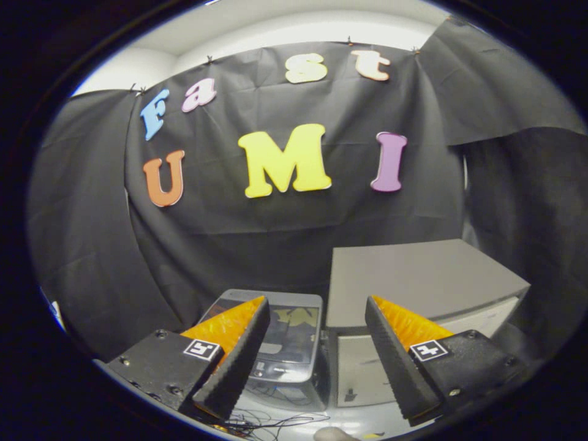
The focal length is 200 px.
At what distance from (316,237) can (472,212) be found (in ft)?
2.294

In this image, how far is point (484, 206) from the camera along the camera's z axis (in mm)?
492

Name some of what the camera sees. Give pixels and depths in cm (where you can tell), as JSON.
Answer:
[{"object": "washer", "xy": [285, 343]}, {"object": "desk", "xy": [353, 422]}, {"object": "black cloth wall", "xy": [292, 239], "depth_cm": 79.9}, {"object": "grey box", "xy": [420, 282]}]

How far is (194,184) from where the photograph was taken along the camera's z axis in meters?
0.822

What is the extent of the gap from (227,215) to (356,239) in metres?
0.552

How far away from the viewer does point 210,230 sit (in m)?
0.850

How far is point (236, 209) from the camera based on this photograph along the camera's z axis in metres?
0.812

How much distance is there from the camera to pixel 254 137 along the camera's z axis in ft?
2.421

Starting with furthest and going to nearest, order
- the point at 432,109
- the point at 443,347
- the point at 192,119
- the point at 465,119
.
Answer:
the point at 192,119 → the point at 432,109 → the point at 465,119 → the point at 443,347

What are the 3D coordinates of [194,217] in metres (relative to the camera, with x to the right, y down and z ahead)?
(-0.475, -0.016, 0.852)

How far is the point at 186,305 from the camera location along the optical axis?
96.4 cm

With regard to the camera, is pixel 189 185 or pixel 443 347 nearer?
pixel 443 347

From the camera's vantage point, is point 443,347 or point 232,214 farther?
point 232,214

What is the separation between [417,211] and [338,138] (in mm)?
462

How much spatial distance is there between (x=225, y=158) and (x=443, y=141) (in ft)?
3.060

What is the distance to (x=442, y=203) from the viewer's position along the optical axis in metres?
0.636

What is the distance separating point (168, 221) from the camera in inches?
34.64

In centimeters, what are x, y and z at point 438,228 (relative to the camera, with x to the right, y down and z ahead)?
(59.4, 3.5, 65.7)
